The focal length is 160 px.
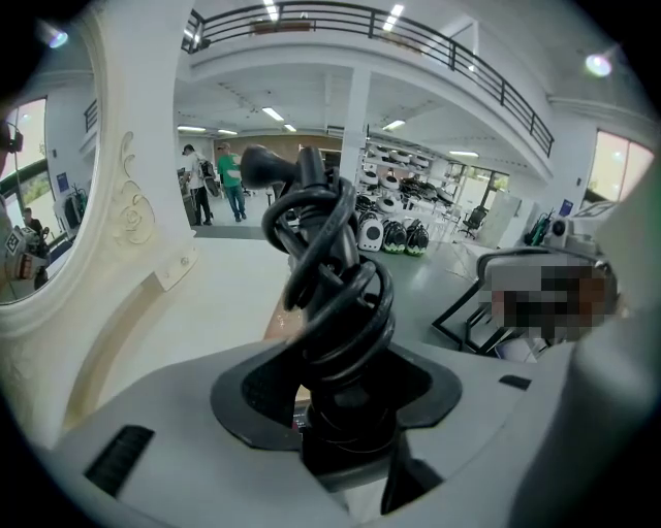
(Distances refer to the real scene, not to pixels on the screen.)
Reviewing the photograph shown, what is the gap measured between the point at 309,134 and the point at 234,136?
2424mm

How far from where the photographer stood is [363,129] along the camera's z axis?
1562 mm

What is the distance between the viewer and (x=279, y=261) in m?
0.456

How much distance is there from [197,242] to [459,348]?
183.6 centimetres

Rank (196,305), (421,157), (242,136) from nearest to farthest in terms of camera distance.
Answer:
(196,305) < (421,157) < (242,136)

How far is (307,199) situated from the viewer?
8.1cm

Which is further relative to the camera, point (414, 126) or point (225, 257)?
point (414, 126)

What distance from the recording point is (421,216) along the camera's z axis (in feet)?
8.582

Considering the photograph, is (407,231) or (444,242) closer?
(407,231)

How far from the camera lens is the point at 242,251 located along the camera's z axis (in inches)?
18.56

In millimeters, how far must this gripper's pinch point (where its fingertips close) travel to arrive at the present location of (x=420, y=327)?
1396

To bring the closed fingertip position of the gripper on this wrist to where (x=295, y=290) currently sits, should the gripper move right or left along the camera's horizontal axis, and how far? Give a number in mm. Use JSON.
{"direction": "left", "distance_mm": 29}

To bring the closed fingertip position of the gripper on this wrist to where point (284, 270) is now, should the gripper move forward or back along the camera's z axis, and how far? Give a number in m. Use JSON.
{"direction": "forward", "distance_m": 0.317}

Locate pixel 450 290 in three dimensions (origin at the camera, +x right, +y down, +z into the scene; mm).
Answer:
(1428, 335, 1630)

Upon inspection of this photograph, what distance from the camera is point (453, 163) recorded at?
214.1cm

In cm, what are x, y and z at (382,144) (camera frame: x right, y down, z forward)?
(73.3, -176.8, 195.0)

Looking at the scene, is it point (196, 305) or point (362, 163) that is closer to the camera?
point (196, 305)

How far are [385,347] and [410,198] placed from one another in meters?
2.743

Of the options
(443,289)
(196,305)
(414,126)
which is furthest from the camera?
(414,126)

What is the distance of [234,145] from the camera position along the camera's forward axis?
3.773 metres

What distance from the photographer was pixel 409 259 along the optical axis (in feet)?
6.895

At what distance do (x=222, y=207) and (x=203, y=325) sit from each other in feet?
13.923

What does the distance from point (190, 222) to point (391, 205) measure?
13.041ft

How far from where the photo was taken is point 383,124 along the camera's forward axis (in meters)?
3.009

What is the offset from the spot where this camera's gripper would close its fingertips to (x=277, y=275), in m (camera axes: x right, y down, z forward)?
(-0.159, -0.018, 0.295)

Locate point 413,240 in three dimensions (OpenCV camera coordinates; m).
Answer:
(1.124, -0.311, 2.042)

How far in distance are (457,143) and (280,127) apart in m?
5.105
